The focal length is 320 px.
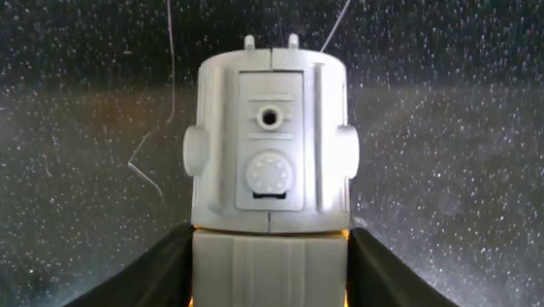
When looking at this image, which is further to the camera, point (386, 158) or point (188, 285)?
point (386, 158)

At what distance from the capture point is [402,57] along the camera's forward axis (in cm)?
15.7

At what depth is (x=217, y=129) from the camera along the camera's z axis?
8.1 centimetres

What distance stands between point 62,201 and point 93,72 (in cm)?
6.9

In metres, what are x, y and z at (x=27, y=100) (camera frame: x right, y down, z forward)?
(-0.132, -0.029, 0.161)

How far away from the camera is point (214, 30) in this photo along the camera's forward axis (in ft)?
0.535

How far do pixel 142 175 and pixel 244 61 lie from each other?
97 mm

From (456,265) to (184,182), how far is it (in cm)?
12.8

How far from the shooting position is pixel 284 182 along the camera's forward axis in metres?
0.077

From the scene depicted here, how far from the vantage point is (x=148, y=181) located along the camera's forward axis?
0.152m

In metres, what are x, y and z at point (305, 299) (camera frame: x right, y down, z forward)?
(0.008, 0.036, 0.078)

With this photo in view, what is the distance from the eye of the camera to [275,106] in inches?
3.14

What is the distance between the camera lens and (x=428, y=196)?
146mm

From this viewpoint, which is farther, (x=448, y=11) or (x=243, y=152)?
(x=448, y=11)

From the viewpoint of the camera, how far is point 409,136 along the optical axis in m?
0.150

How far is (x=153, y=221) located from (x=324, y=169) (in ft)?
0.335

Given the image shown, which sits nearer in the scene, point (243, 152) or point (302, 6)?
point (243, 152)

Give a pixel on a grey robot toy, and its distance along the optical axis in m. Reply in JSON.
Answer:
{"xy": [270, 158], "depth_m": 0.077}
